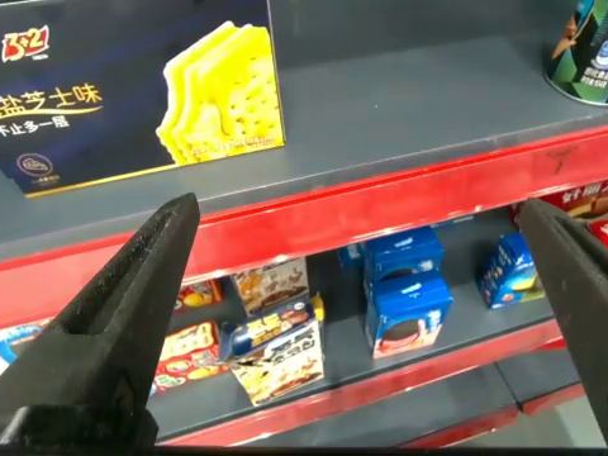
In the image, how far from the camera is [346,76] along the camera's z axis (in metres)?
0.319

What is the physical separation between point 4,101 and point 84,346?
0.194 meters

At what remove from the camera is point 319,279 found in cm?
65.3

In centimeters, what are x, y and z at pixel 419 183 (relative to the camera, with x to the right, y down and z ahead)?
(7.4, -2.9, 25.9)

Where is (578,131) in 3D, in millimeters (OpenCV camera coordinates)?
(188, -66, 271)

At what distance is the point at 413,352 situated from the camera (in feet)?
1.905

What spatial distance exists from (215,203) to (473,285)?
525 millimetres

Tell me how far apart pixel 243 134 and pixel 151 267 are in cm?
17.7

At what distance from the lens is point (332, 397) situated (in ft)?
1.835

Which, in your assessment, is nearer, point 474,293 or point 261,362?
point 261,362

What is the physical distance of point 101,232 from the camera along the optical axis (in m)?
0.242

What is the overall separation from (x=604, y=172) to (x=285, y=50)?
26.3cm

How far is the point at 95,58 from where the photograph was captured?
0.208 metres

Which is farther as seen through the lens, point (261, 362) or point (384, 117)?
point (261, 362)

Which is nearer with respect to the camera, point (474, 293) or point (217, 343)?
point (217, 343)

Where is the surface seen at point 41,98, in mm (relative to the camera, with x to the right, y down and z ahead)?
(-133, -66, 215)

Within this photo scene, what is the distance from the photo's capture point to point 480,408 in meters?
0.905

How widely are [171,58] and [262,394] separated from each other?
433mm

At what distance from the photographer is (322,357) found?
529 mm

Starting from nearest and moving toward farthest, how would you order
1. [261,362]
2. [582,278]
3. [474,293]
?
[582,278] < [261,362] < [474,293]

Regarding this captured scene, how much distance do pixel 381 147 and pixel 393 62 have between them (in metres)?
0.103

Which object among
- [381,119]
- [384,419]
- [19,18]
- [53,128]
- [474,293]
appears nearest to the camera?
[19,18]

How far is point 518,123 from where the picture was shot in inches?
10.87
